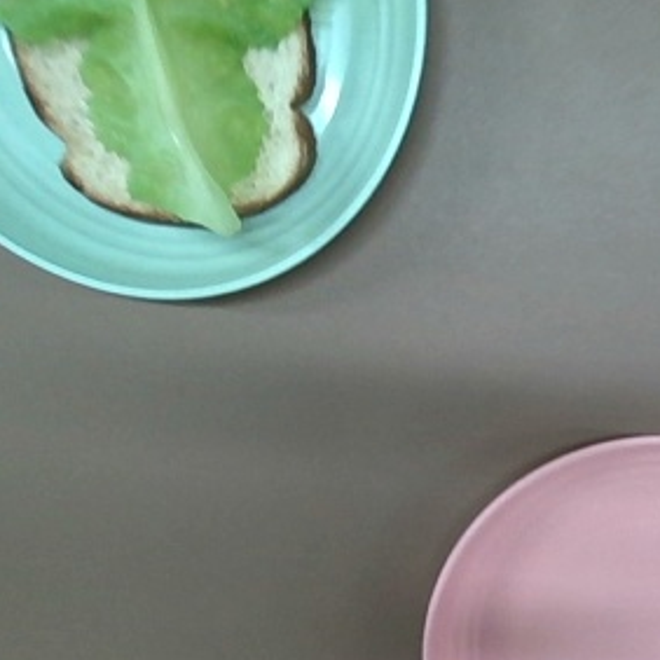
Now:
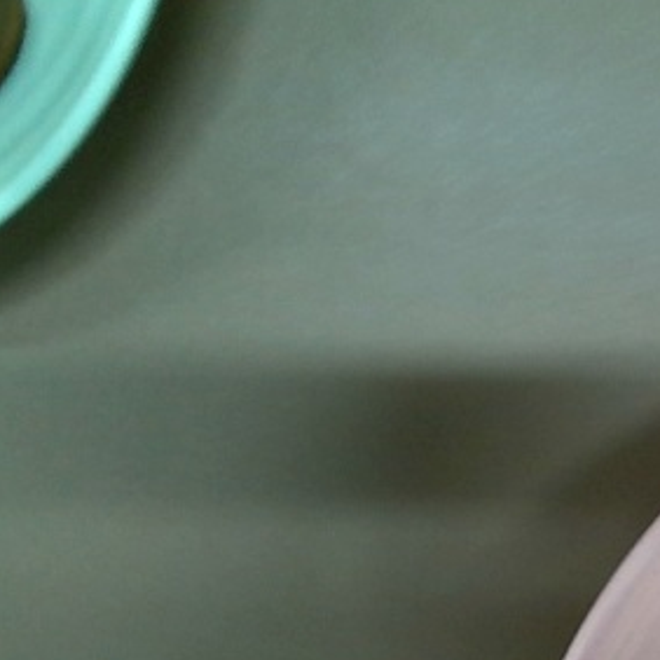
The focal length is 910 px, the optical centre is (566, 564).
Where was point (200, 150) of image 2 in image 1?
[391, 221]
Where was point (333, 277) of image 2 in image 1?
[452, 289]
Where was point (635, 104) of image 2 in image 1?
[613, 212]
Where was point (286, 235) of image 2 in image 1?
[430, 266]
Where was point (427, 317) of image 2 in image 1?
[498, 313]
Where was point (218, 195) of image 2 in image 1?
[398, 244]
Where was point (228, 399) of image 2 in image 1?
[391, 348]
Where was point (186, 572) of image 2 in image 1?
[359, 438]
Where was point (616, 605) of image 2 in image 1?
[584, 468]
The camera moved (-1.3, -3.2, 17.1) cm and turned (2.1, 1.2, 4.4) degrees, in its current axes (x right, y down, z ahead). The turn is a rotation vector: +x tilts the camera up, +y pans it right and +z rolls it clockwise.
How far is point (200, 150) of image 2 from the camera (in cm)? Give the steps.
Match in image 1: (391, 221)
Lens distortion: small
With the camera's turn undone = (391, 221) rotated by (-2.1, -1.2, -4.4) degrees = (349, 272)
Parallax in x = 349 - 200 = 149 px
Pixels from centre = 349 - 566 = -217 px
Depth = (focal length × move right - pixels from centre × move ahead) / parallax = (910 × (-1.3) - (-217) × 17.1) / 149 = (-1183 - (-3710.7)) / 149 = 2527.7 / 149 = 17.0 cm
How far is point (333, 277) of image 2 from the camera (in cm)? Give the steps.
Match in image 1: (452, 289)
Lens distortion: small
With the camera's turn undone = (452, 289) rotated by (-2.1, -1.2, -4.4) degrees = (414, 334)
Parallax in x = 414 - 333 = 81 px
Pixels from centre = 414 - 566 = -152 px
Depth = (focal length × move right - pixels from centre × move ahead) / parallax = (910 × (-1.3) - (-152) × 17.1) / 81 = (-1183 - (-2599.2)) / 81 = 1416.2 / 81 = 17.5 cm
